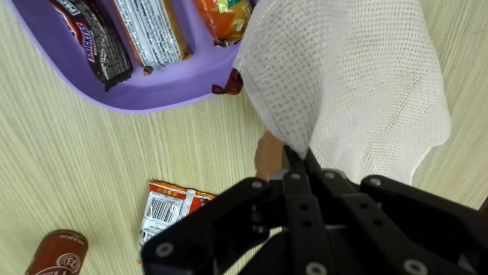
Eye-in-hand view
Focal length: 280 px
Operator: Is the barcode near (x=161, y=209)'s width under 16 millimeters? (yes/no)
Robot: no
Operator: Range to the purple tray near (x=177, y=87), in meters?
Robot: 0.274 meters or so.
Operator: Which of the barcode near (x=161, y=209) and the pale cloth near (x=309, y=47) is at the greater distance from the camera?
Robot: Probably the barcode.
